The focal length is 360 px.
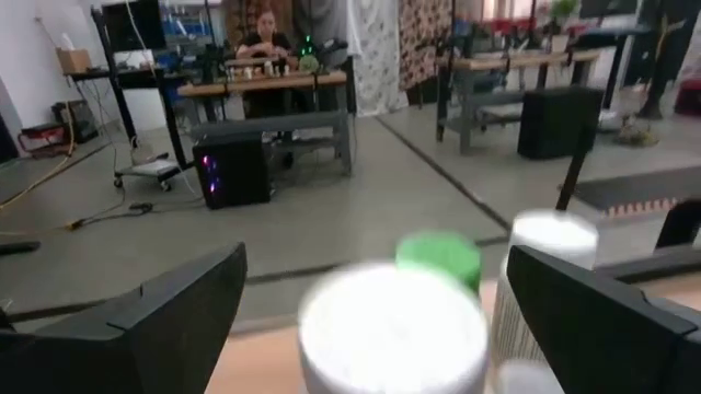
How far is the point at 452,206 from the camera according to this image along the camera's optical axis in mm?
2162

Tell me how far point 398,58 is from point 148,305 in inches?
143.30

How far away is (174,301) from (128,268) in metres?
2.08

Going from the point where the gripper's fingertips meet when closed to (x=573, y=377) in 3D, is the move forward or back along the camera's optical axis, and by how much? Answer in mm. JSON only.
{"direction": "back", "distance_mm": 28}

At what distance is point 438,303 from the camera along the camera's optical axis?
0.12m

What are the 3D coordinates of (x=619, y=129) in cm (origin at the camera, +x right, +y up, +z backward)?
(247.7, 65.2, -325.8)

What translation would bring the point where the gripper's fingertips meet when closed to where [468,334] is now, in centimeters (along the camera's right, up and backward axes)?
(2.6, -2.3, -0.2)

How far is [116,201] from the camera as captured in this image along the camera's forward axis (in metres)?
2.58

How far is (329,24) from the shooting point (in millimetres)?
2982

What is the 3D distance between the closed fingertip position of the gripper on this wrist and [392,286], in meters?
0.03

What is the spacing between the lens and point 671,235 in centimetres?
44.3

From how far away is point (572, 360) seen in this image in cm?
8.1

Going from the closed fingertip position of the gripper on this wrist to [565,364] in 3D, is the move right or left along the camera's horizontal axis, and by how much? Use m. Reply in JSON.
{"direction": "right", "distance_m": 0.041}

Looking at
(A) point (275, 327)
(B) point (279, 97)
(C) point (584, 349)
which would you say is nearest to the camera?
(C) point (584, 349)

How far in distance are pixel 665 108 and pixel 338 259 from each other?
3.97 metres

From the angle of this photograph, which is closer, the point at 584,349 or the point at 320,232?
the point at 584,349

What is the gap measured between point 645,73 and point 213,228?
4045mm

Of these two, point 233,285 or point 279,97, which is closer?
point 233,285

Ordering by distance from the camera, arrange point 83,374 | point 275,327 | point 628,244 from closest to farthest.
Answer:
1. point 83,374
2. point 275,327
3. point 628,244

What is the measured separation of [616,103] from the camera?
11.571 feet

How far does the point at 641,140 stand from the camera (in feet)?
10.00

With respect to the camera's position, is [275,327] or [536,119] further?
[536,119]

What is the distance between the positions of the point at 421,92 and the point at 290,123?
1.56m

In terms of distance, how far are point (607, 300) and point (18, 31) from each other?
15.128 ft

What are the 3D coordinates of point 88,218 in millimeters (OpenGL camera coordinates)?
(-1757, -123, -2333)

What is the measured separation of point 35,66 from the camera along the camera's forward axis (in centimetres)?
331.1

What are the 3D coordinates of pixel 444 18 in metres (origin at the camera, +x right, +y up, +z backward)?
(0.769, 1.530, -2.963)
